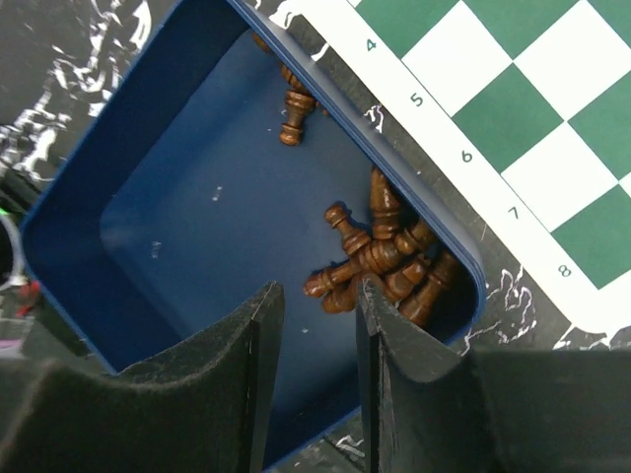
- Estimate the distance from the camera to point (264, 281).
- The depth at point (264, 281) is 258 mm.
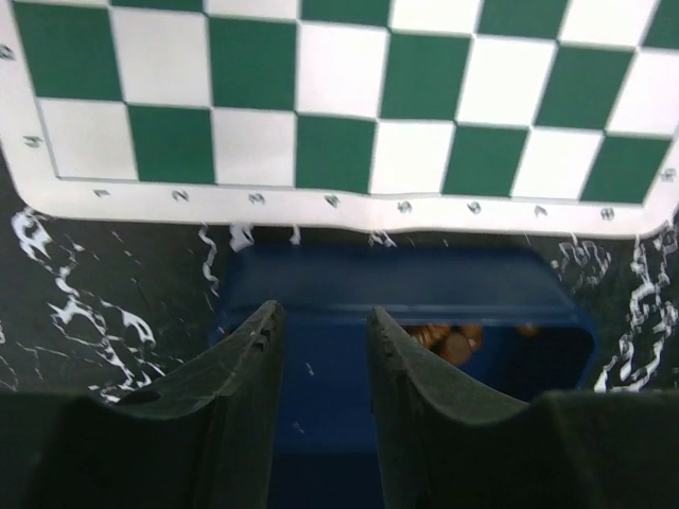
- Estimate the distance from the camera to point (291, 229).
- The depth at point (291, 229) is 238 mm.
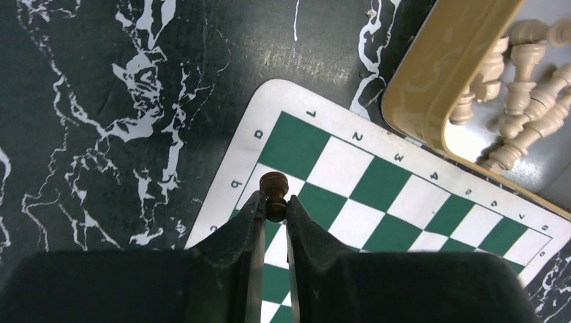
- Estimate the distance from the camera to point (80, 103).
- The depth at point (80, 103) is 157 mm.
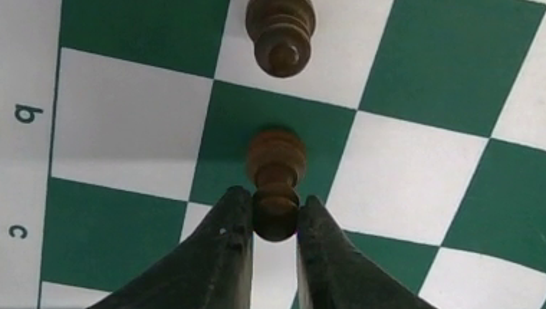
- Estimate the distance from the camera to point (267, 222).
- The depth at point (267, 222) is 140 mm.
